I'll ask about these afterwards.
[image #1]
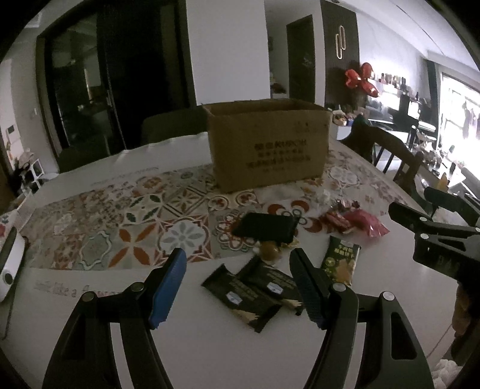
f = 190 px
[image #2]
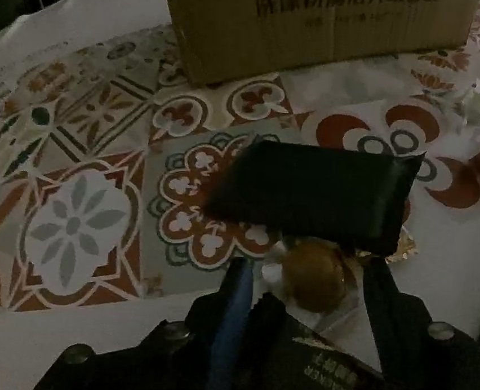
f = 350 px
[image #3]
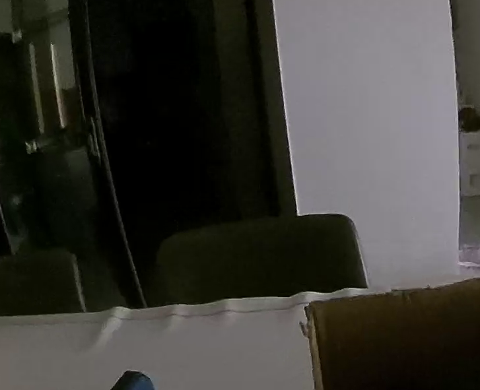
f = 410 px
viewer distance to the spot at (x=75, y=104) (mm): 1544
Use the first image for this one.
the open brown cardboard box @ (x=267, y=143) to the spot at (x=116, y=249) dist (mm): 315
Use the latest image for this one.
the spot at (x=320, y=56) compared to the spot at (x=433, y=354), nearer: spot at (x=433, y=354)
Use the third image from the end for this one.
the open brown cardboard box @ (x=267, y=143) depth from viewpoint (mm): 301
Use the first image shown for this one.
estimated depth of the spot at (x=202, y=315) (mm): 178
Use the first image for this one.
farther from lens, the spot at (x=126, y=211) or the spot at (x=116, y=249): spot at (x=126, y=211)
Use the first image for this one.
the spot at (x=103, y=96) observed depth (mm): 1061
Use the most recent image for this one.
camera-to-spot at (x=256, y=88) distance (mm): 1420
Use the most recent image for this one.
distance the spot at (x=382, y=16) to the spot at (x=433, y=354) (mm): 1182
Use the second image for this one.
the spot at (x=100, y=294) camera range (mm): 150
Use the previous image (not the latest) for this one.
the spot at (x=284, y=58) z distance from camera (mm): 219
